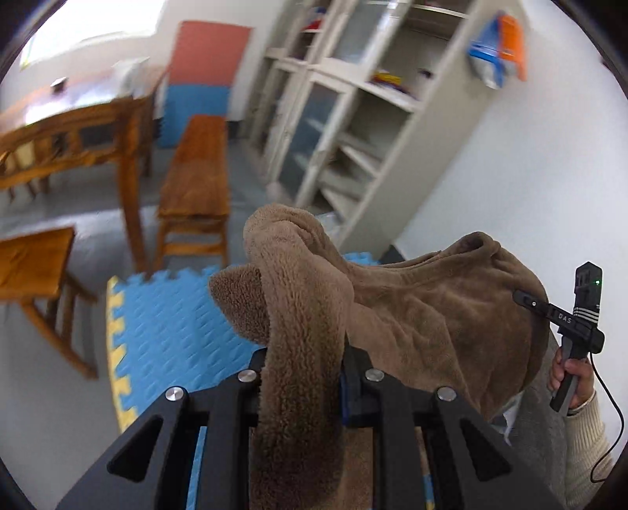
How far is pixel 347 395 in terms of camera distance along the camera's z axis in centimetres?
7.1

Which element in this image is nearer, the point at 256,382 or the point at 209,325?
the point at 256,382

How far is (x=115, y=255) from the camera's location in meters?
0.83

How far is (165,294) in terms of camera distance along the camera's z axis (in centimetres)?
31.6

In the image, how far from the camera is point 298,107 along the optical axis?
3.509ft

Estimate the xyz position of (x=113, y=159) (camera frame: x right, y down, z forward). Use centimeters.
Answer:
(-50.0, -27.5, 42.2)

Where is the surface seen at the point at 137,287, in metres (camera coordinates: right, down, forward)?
(-0.265, 0.031, 0.305)

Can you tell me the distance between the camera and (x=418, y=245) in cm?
97.8

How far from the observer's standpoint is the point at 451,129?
2.140 feet

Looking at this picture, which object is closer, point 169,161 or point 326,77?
point 326,77

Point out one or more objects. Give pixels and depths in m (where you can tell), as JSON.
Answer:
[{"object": "wooden bench", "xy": [196, 169], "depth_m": 0.703}, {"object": "wooden stool", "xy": [31, 263]}, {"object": "wooden desk", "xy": [79, 130]}, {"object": "grey floor", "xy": [98, 220]}]

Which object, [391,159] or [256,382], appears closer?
[256,382]

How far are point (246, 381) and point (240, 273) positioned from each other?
0.05 m

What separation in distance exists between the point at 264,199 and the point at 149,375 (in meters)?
1.32

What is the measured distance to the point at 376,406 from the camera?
66 millimetres

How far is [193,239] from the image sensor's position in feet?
3.28

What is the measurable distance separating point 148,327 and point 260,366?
0.28 meters

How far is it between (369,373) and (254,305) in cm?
5.4
